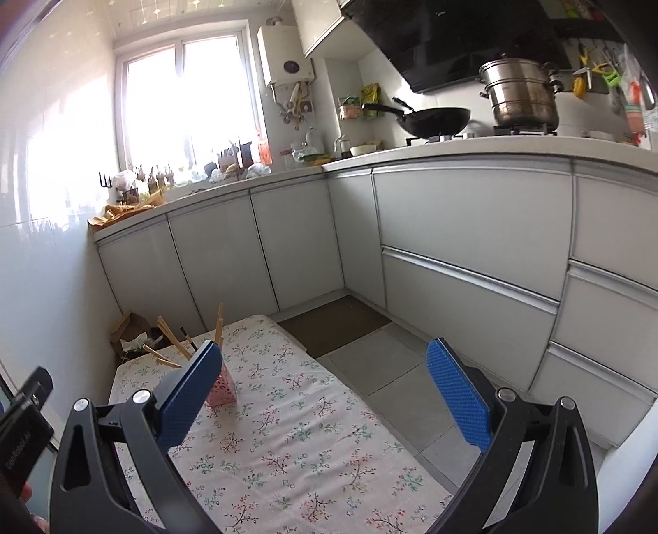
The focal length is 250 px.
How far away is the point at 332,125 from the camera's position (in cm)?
147.8

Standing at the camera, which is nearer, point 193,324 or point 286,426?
point 286,426

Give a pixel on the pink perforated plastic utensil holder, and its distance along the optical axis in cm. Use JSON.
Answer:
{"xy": [225, 392], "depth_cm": 47.8}

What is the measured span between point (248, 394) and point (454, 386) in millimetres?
537

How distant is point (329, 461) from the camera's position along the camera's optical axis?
33.1 cm

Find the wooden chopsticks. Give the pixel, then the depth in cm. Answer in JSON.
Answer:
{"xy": [171, 338], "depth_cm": 46.3}

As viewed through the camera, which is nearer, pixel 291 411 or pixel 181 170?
pixel 291 411

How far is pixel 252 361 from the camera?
0.619 meters

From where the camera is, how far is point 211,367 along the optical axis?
98 millimetres

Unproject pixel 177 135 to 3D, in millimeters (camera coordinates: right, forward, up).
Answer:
(-1031, 1365, 960)

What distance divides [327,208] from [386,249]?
0.441m

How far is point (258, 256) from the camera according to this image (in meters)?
1.197

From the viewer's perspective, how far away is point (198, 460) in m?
0.336

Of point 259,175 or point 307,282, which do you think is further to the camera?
point 259,175

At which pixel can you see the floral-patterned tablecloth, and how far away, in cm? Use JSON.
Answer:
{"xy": [288, 444], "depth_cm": 37.4}

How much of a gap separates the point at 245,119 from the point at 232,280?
1.220 m

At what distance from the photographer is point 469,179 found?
1.805 ft

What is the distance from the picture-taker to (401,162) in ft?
2.472

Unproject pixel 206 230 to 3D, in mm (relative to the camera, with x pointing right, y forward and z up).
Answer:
(-532, 1053, 191)

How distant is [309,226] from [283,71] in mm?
1145
